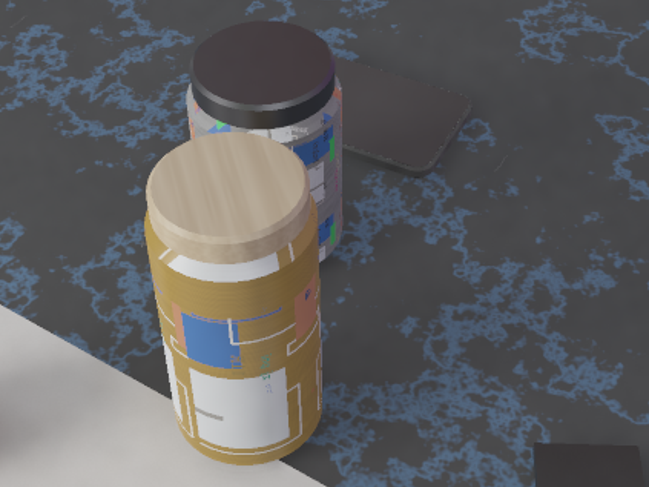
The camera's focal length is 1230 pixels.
distance camera to the surface at (x=243, y=125) ... 57.8 centimetres
the jar near (x=238, y=294) z-depth ... 48.1 centimetres
camera depth of the surface at (x=168, y=99) ... 76.1 centimetres
